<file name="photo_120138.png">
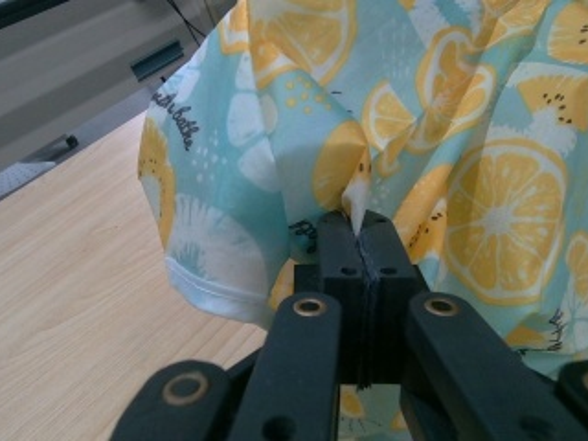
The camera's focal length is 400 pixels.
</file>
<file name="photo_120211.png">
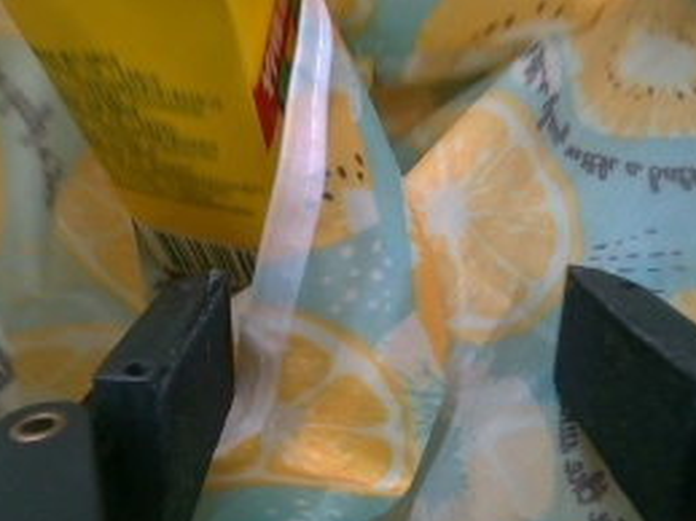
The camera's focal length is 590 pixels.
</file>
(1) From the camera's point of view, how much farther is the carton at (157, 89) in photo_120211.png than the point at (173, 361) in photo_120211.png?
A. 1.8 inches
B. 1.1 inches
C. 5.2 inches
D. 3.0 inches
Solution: B
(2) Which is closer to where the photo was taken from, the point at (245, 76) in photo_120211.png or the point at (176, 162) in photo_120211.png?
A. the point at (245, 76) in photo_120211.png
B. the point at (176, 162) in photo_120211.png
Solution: A
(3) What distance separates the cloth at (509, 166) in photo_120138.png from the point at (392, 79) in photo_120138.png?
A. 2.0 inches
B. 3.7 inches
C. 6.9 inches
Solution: A
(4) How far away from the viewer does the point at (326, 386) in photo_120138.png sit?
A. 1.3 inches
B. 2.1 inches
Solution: B
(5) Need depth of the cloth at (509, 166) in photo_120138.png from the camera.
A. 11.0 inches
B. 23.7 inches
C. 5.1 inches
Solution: C
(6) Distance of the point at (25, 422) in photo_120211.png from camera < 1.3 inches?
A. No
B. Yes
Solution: A
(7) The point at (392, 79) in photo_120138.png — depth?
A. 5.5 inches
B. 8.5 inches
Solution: A
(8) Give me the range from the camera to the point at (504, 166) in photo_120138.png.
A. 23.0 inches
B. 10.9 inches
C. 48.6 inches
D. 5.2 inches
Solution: D
